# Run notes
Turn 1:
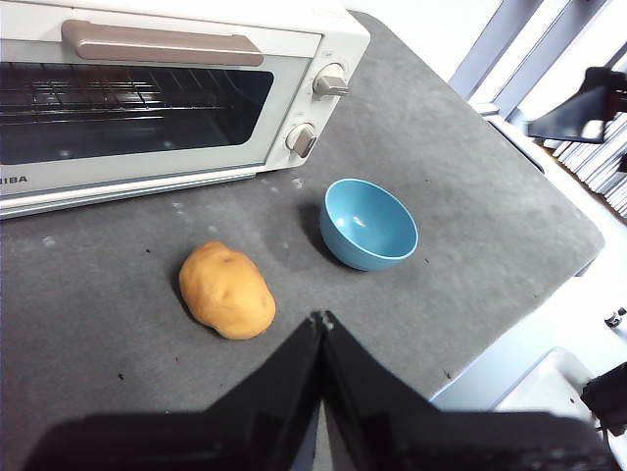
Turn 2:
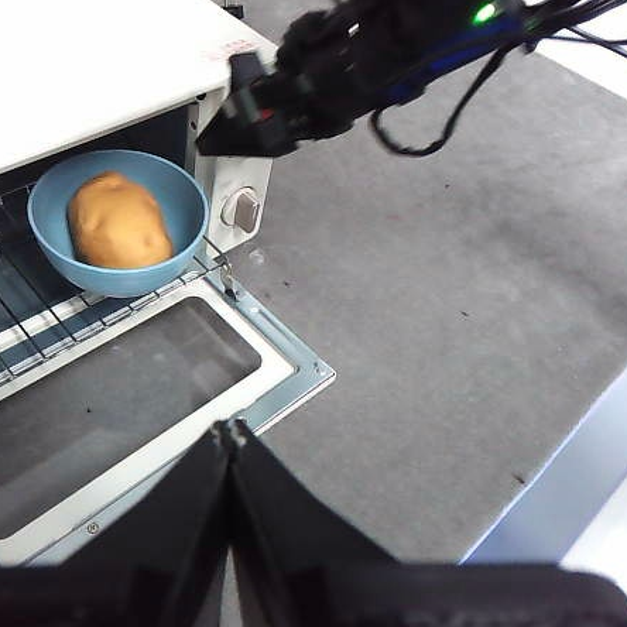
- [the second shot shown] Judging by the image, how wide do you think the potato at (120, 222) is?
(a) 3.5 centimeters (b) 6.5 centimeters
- (b) 6.5 centimeters
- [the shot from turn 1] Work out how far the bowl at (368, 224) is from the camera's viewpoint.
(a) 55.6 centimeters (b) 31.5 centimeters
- (a) 55.6 centimeters
